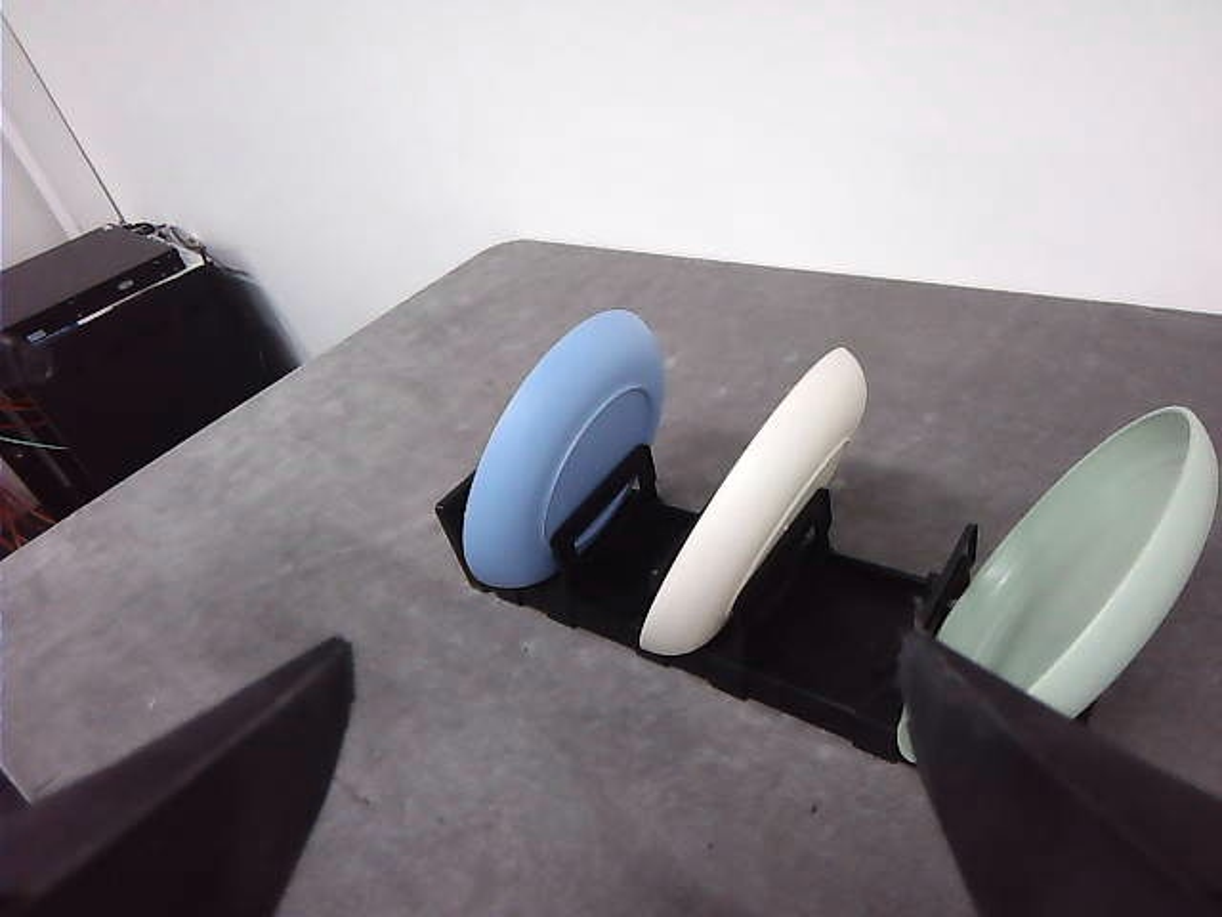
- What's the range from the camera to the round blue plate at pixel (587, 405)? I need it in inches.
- Roughly 19.3 inches from the viewpoint.
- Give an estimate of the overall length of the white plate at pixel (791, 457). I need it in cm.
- Probably 17.4 centimetres.
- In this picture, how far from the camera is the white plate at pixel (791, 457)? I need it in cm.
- I'd estimate 39.2 centimetres.
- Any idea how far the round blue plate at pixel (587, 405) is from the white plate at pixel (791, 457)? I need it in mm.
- The distance is about 142 millimetres.
